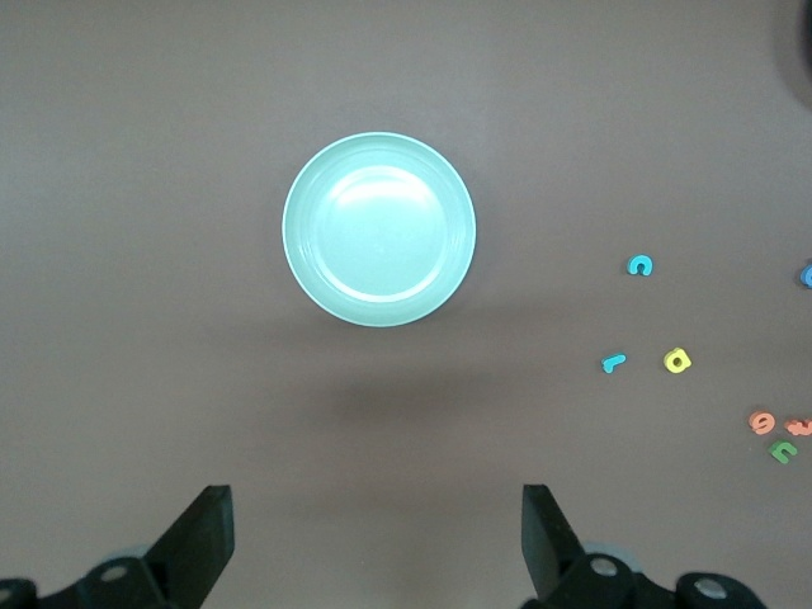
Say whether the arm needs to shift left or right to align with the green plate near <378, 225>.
Left.
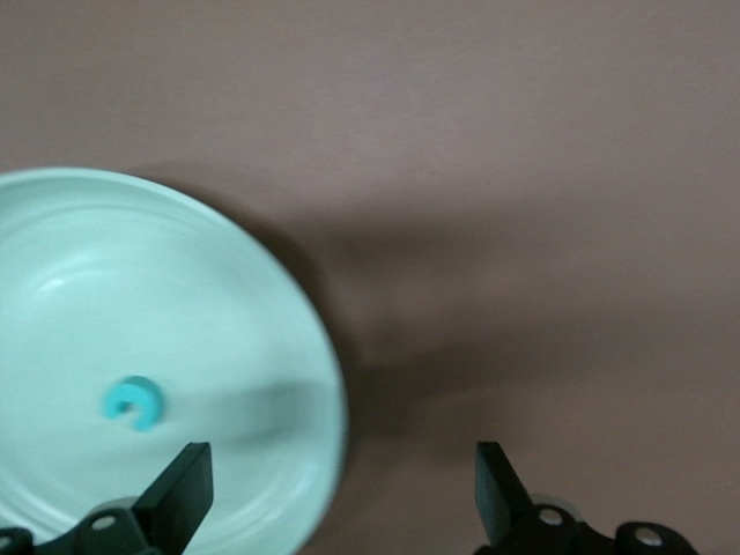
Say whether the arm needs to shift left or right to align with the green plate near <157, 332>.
Left.
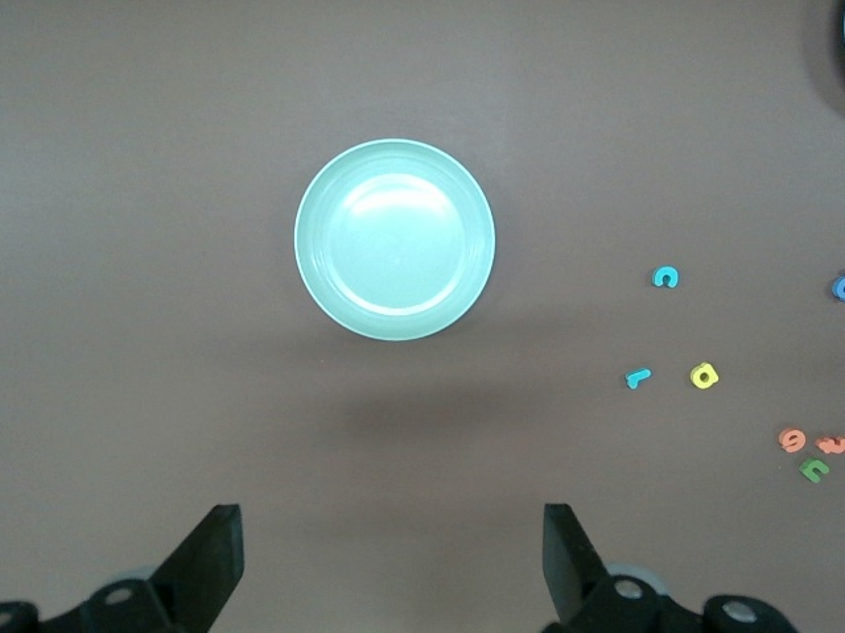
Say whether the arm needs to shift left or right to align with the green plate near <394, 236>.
Left.
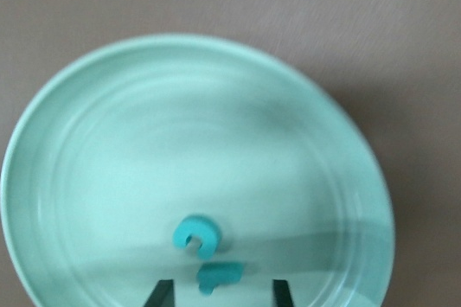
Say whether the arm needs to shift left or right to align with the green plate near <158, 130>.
Left.
